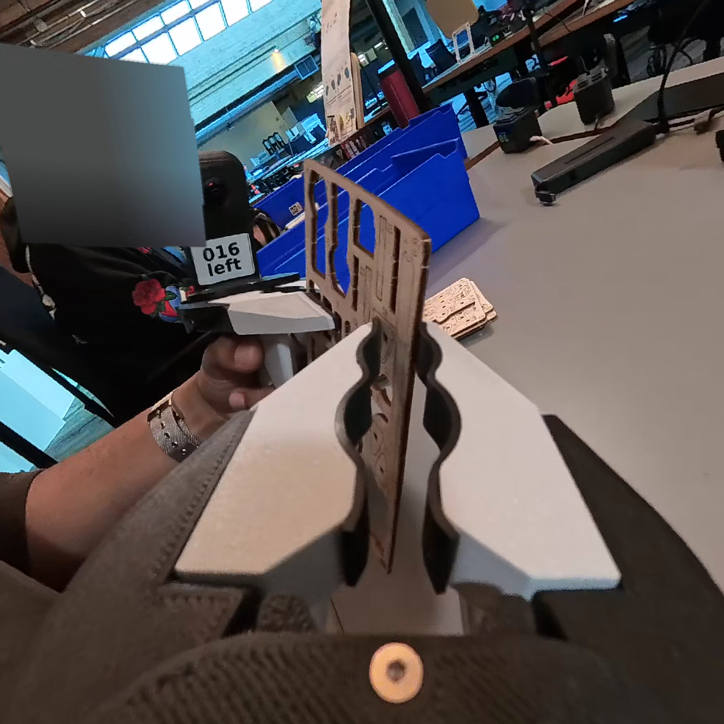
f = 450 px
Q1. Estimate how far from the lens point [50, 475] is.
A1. 38.4 cm

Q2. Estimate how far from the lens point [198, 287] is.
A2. 31.5 cm

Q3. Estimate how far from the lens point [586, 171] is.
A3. 49.3 cm

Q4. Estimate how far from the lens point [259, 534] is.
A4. 7.1 cm

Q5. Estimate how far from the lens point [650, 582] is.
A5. 6.0 cm

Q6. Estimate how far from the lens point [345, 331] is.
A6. 18.6 cm

